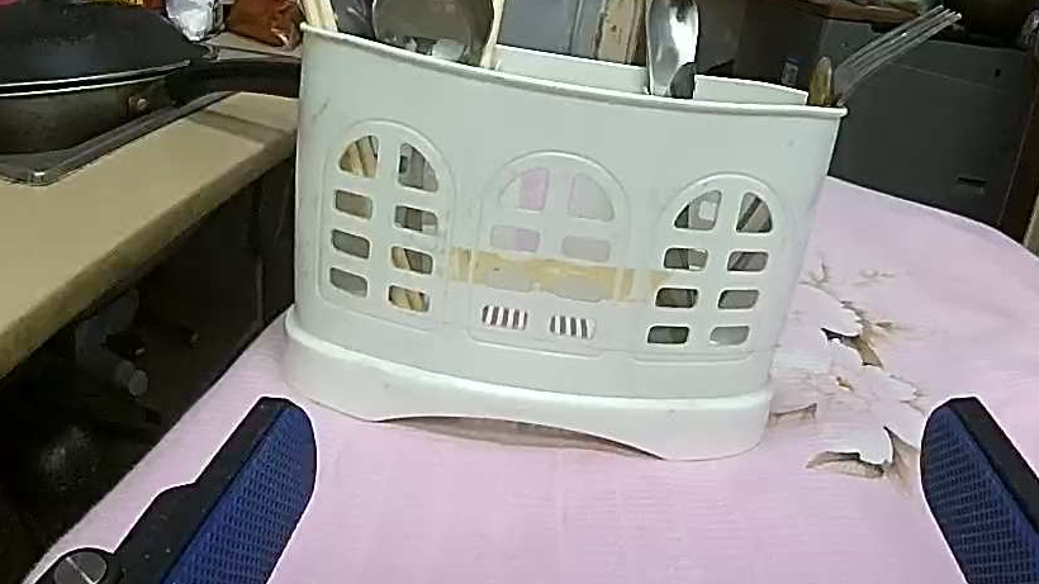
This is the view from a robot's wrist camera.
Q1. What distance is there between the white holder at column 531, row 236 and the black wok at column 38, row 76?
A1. It comes to 45.4 cm.

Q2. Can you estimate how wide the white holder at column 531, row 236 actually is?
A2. About 17.2 cm across.

